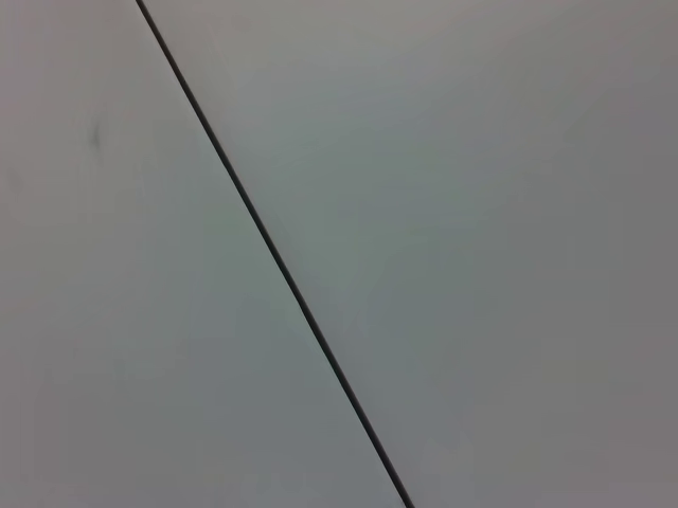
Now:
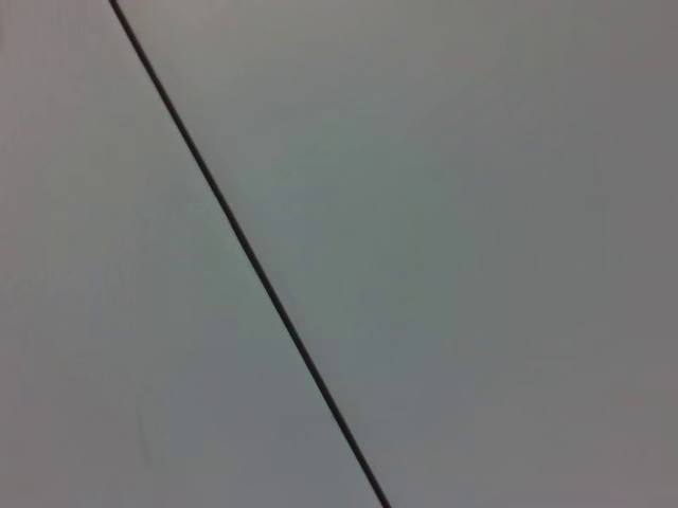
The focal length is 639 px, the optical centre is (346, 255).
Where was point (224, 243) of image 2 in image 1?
[296, 329]
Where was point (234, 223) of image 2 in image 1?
[306, 310]
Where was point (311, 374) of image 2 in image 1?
[381, 457]
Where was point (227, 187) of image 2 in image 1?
[299, 276]
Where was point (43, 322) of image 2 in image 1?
[132, 405]
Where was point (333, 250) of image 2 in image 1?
[399, 335]
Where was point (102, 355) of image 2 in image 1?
[184, 437]
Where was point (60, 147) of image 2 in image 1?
[150, 242]
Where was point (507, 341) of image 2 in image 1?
[574, 426]
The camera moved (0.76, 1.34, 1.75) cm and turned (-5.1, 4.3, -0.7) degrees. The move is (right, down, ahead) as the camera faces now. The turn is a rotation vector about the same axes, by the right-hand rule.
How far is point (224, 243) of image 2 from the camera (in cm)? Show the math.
Same point in image 1: (296, 329)
Lens distortion: small
With the camera's turn undone = (296, 329) rotated by (5.1, -4.3, 0.7) degrees = (247, 271)
Parallax in y = 271 - 243 = 28 px
Pixels from centre = 271 - 255 = 16 px
Depth = (focal length * move down - pixels from centre * move ahead) / parallax = (639 * 1.34 - 16 * 1.75) / 28 = (856.26 - 28) / 28 = 828.26 / 28 = 29.6 cm
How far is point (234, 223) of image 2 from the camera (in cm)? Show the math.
Same point in image 1: (306, 310)
Lens distortion: small
With the camera's turn undone = (306, 310) rotated by (5.1, -4.3, 0.7) degrees = (257, 252)
Parallax in y = 252 - 223 = 29 px
Pixels from centre = 252 - 255 = -3 px
Depth = (focal length * move down - pixels from centre * move ahead) / parallax = (639 * 1.34 - (-3) * 1.75) / 29 = (856.26 - (-5.25)) / 29 = 861.51 / 29 = 29.7 cm
